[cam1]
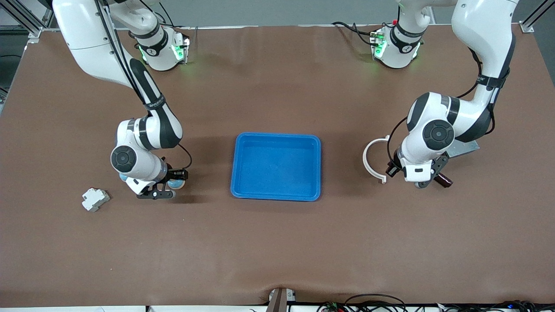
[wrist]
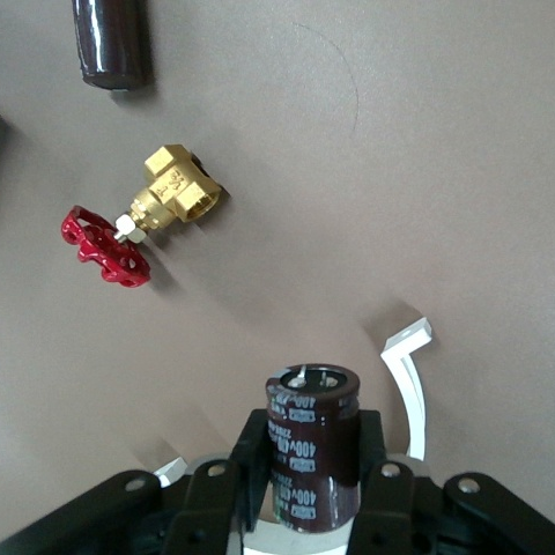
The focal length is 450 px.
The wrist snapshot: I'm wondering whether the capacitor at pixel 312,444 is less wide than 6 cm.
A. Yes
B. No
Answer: A.
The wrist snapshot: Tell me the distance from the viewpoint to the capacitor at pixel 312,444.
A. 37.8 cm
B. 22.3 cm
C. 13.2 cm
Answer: C.
